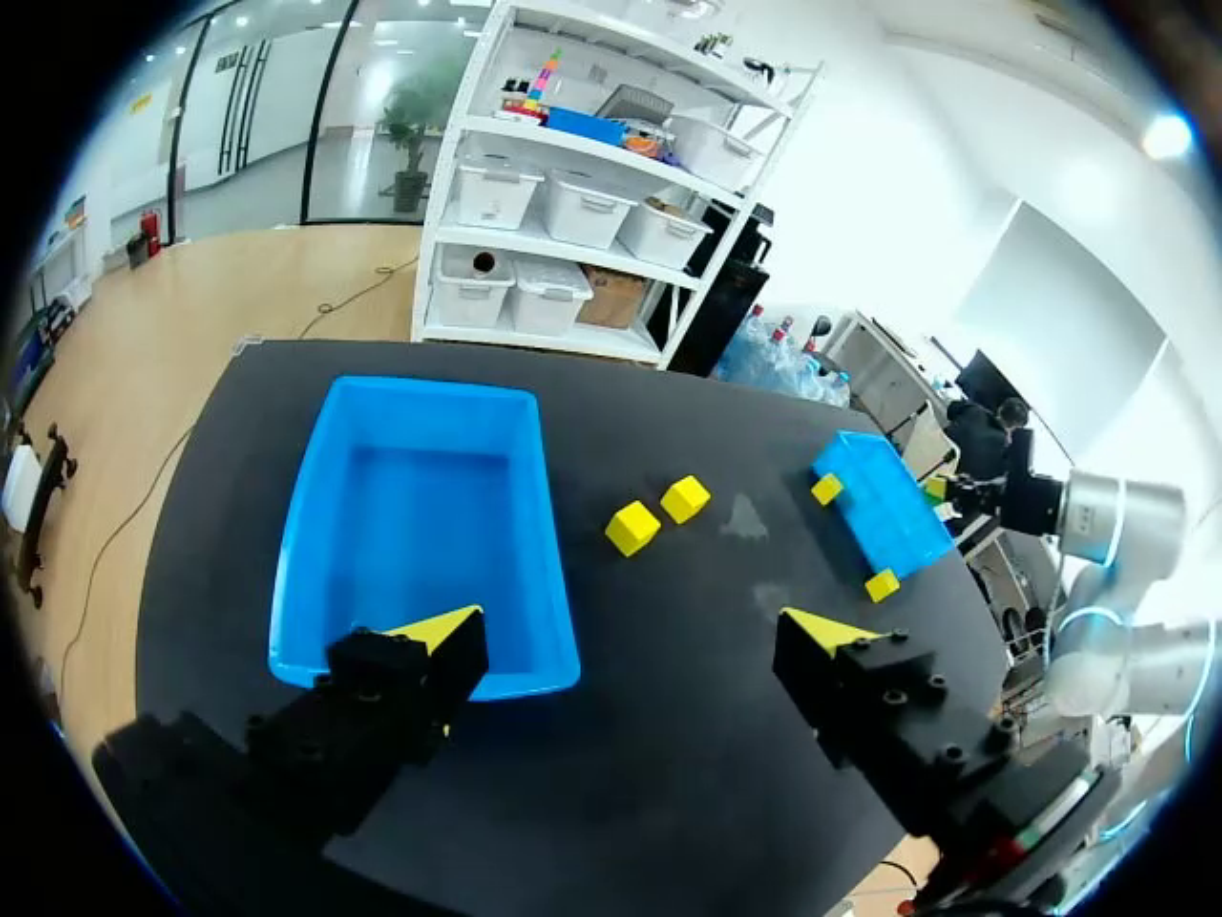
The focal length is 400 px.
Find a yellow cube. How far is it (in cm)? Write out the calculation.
Location: (634, 526)
Edges: (615, 544), (649, 511)
Span in pixels = sqrt((649 - 615)**2 + (544 - 511)**2) = 47 px
True span ~ 4.0 cm
Distance from the camera = focal length * true span / span in pixels = 400 * 4.0 / 47 = 34.0 cm
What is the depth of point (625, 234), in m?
1.47
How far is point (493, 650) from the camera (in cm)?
24.0
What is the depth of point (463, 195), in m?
1.06
